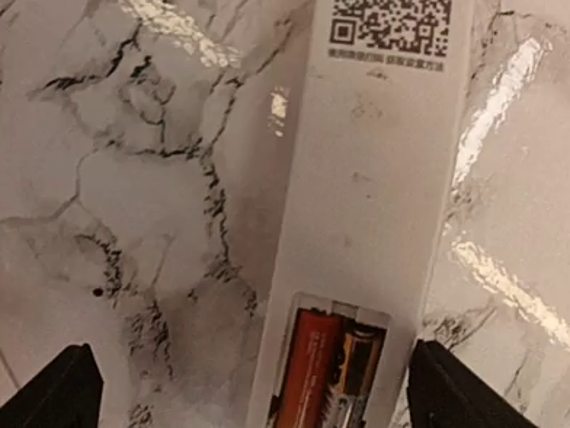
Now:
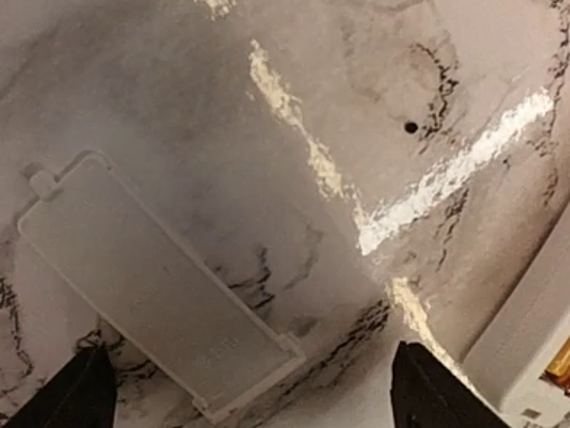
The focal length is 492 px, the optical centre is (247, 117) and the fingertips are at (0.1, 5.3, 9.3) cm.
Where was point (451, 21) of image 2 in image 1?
[98, 208]
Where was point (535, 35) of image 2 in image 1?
[179, 189]
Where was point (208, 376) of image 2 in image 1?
out of view
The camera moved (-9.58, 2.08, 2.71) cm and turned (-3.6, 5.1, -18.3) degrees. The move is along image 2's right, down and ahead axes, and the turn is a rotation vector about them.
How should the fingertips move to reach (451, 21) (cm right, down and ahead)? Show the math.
Match in image 1: (98, 208)
Lens distortion: significant, but it mostly cancels in the depth
Corrected for the turn = (98, 208) rotated by (3.6, -5.1, 18.3) degrees = (34, 120)
Parallax in x = 34 − 451 = -417 px
Pixels from centre = 34 − 247 = -213 px
Depth = (focal length × move right − pixels from centre × move ahead) ÷ parallax = (492 × (-9.58) − (-213) × 2.71) ÷ (-417) = (-4713.36 − (-577.23)) ÷ (-417) = -4136.13 ÷ (-417) = 9.9 cm
Right of the camera ≈ 4.4 cm
Down from the camera ≈ -2.1 cm
Offset = (right, down, depth) − fingertips = (4.4, -2.1, 9.9) − (0.1, 5.3, 9.3) = (4.3, -7.4, 0.6) cm
Between the fingers? no
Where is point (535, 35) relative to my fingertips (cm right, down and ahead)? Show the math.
Match in image 1: (179, 189)
Lens distortion: too large to triangulate
Depth ≈ 9.5 cm
Right of the camera ≈ 6.4 cm
Down from the camera ≈ -1.8 cm
Offset = (right, down, depth) − fingertips = (6.4, -1.8, 9.5) − (0.1, 5.3, 9.3) = (6.3, -7.1, 0.2) cm
Between the fingers? no
